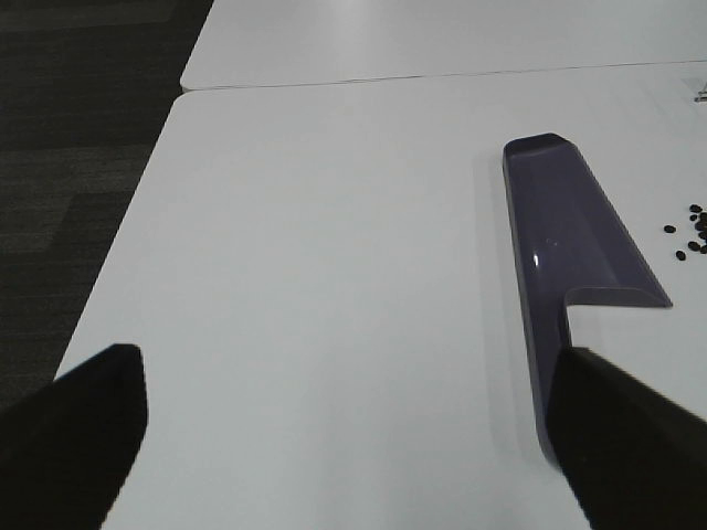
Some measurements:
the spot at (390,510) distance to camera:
34.0 centimetres
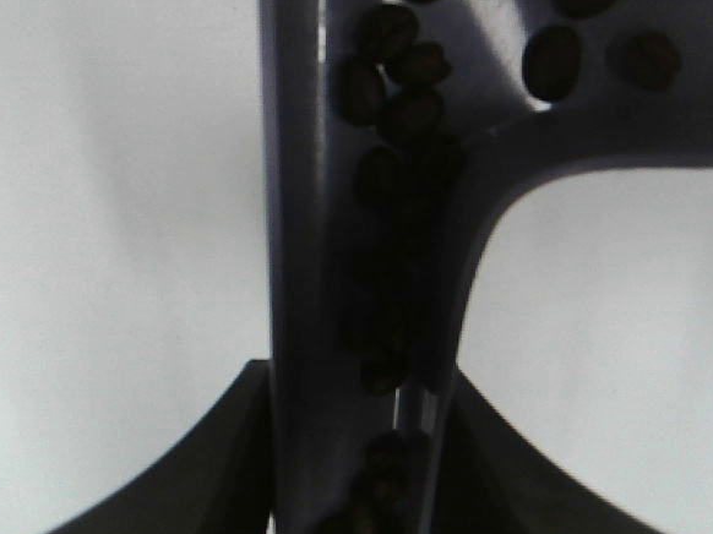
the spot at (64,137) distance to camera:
15.5 centimetres
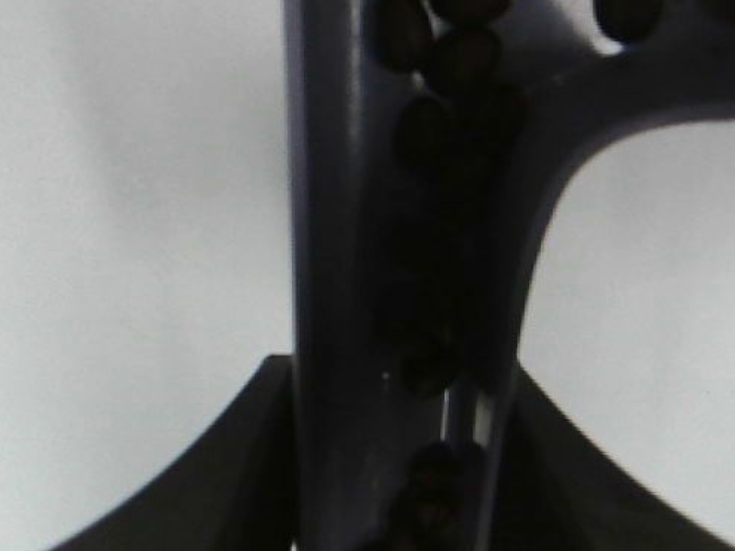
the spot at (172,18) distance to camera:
14.7 centimetres
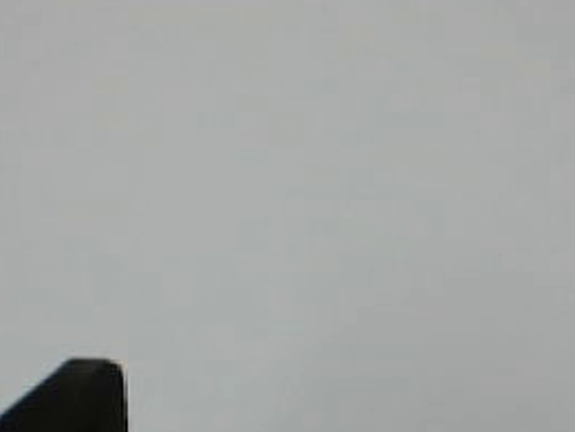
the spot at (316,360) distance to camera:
41.9 centimetres
